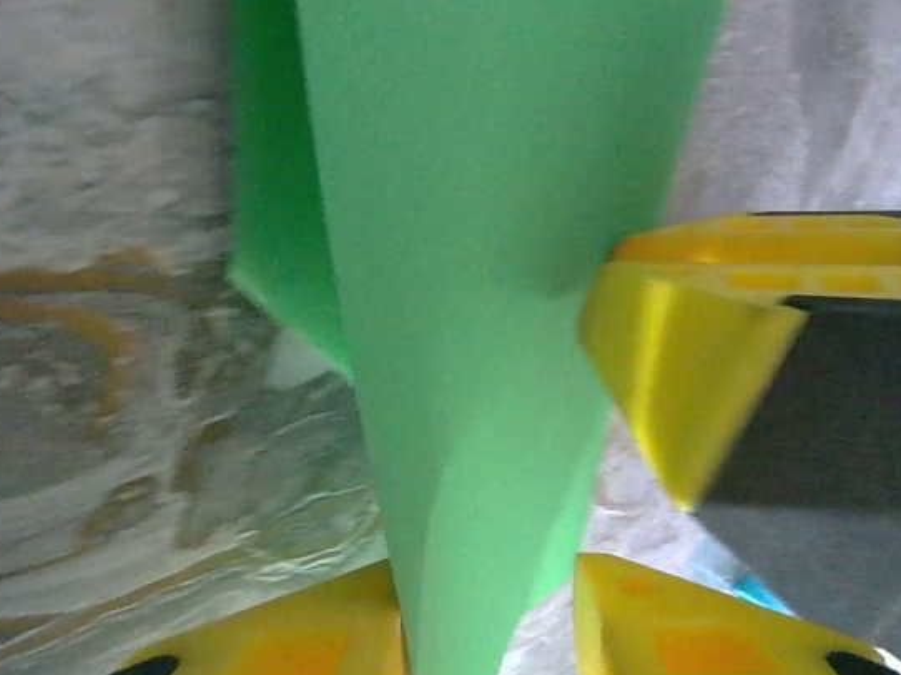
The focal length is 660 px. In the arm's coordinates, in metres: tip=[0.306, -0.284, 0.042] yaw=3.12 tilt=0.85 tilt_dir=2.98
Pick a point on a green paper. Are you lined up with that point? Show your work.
Green paper: pixel (504, 90)
Spot straight below the gripper: (388, 507)
Gap right in the image ≈ 0.028 m
Gap up in the image ≈ 0.061 m
Image right, in the arm's axes = (cos(yaw), sin(yaw)) = (cos(3.12), sin(3.12)) = (-1.000, 0.022)
Image up, in the arm's axes = (-sin(yaw), cos(yaw)) = (-0.022, -1.000)
Move = gap right × image right + gap up × image up = 0.028 × (-1.000, 0.022) + 0.061 × (-0.022, -1.000) = (-0.029, -0.060) m
Goal = tip + move = (0.306, -0.284) + (-0.029, -0.060) = (0.277, -0.344) m
Distance to move = √((-0.029)² + (-0.060)²) = 0.067 m
Lined up (within 0.02 m)? 0.067 ≥ 0.02, so no
